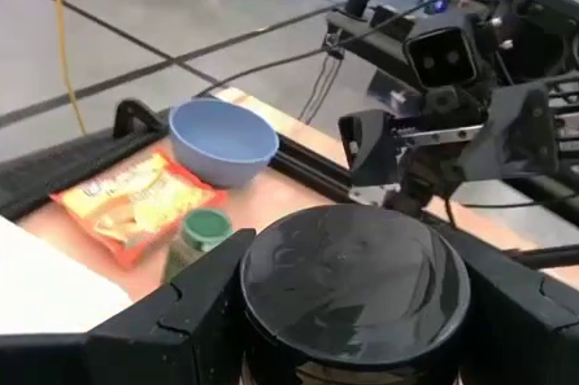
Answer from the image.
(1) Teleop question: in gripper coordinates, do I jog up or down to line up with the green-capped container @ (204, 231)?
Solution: Down.
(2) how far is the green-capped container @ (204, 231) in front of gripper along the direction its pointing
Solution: Around 8.7 in.
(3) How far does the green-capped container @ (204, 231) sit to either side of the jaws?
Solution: Left 3.6 in.
